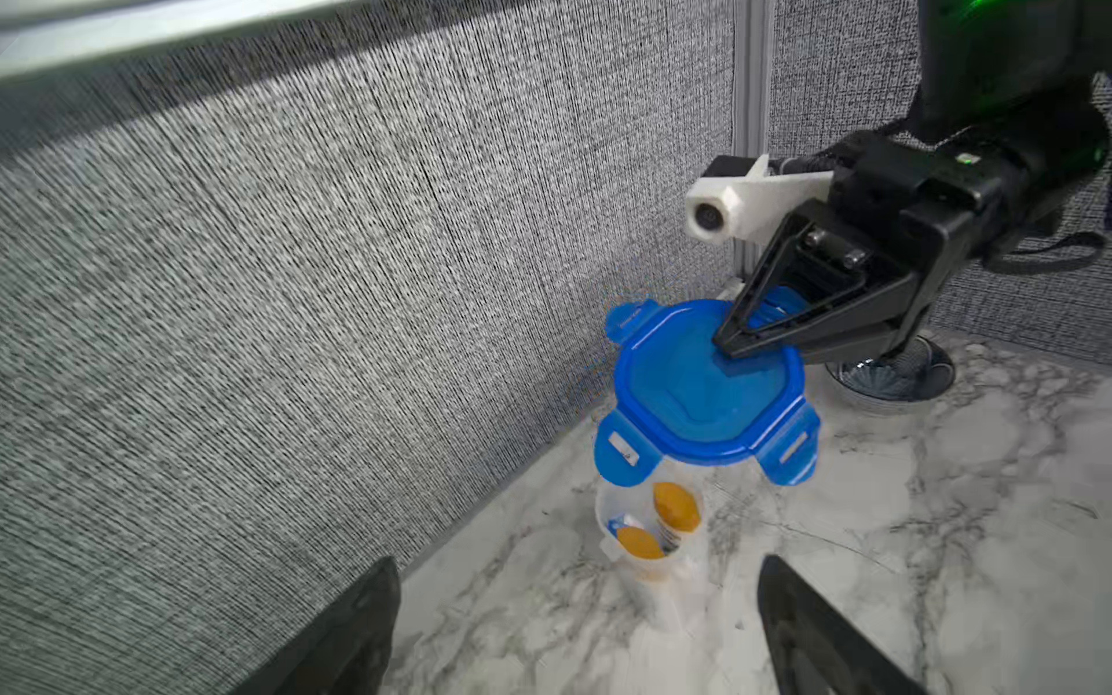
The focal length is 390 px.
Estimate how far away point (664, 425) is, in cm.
16.1
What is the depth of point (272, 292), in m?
0.317
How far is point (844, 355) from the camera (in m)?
0.177
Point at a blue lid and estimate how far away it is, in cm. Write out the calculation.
Position in the image: (704, 406)
Edge pixels: (616, 392), (801, 392)
Apparent span = 801 - 616 = 185 px
Physical span ≈ 7.4 cm
Depth = focal length · physical span / apparent span = 390 · 7.4 / 185 = 15.6 cm
